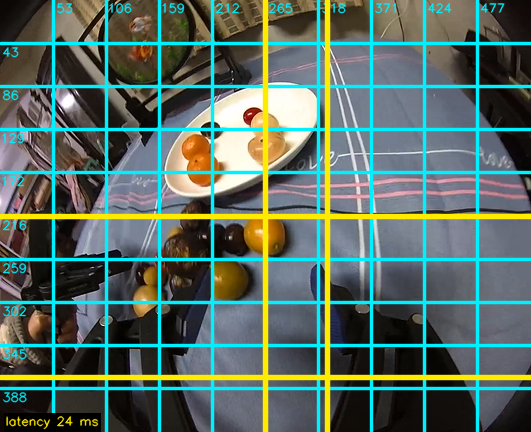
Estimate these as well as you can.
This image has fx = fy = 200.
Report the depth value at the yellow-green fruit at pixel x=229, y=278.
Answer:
~6.5 inches.
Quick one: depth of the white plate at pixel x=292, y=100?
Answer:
~11.1 inches.
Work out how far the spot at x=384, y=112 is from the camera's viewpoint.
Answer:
~8.1 inches.
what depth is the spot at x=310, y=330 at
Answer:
~5.5 inches.
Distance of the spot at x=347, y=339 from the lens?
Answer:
~2.5 inches.
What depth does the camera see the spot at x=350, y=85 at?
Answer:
~10.1 inches.
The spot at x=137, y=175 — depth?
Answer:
~16.4 inches.
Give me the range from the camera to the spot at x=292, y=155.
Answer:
~8.1 inches.
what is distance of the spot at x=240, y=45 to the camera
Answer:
~31.4 inches.
